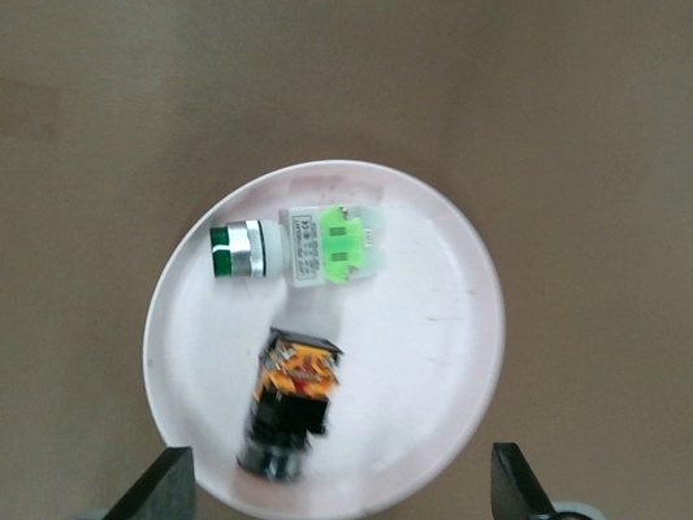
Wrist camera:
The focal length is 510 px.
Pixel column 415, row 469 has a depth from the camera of 281 millimetres.
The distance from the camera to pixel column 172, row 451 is 147 millimetres.
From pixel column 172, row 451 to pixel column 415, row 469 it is 173 millimetres.
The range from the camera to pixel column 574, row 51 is 297 millimetres.
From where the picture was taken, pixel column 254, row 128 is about 249 millimetres away.
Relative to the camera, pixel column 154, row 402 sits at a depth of 234 millimetres.
